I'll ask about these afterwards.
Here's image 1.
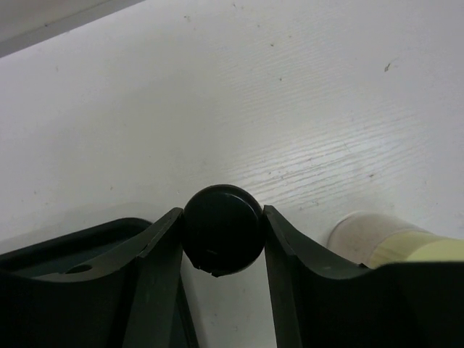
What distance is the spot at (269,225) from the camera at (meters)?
About 0.120 m.
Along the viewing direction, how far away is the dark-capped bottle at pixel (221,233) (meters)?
I'd estimate 0.129 m.
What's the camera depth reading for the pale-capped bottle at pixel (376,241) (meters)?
Its depth is about 0.154 m.
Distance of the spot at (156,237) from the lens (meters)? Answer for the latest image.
Maybe 0.100 m.
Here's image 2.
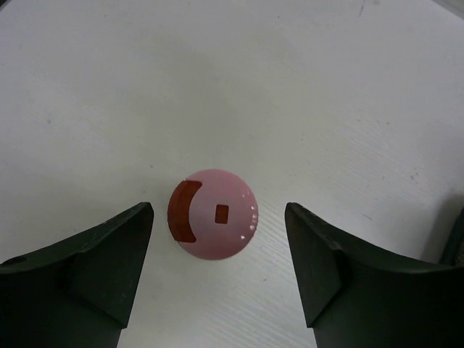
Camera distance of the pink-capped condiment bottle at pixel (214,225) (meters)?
It's about 0.142 m away.
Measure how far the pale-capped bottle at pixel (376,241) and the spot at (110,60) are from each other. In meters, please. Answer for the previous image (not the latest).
Close to 0.264 m.
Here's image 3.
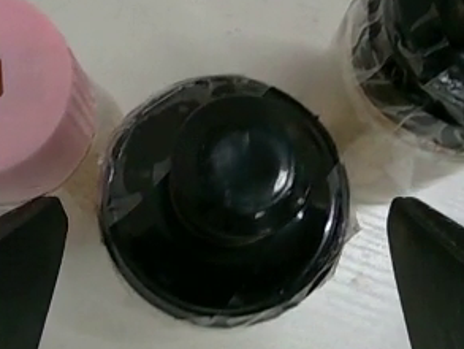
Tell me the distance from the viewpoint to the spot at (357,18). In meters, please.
It's 0.168 m away.
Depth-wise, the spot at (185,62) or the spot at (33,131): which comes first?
The closer one is the spot at (33,131).
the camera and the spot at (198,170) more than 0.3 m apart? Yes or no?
no
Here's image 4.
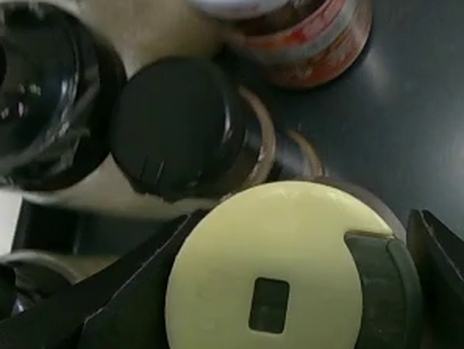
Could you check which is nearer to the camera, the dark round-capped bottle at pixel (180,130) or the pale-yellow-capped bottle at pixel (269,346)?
The pale-yellow-capped bottle.
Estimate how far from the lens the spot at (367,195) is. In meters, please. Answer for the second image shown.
Roughly 0.270 m from the viewpoint.
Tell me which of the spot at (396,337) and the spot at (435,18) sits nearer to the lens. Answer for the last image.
The spot at (396,337) is closest.
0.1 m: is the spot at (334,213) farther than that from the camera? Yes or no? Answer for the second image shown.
yes
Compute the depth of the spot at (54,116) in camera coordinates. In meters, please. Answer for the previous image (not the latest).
Roughly 0.140 m from the viewpoint.
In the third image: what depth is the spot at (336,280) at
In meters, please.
Roughly 0.245 m.
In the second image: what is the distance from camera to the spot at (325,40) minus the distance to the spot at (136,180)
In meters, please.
Something like 0.052 m.
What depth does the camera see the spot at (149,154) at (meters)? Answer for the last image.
0.172 m or so.
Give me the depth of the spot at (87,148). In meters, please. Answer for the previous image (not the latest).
Somewhere near 0.169 m.
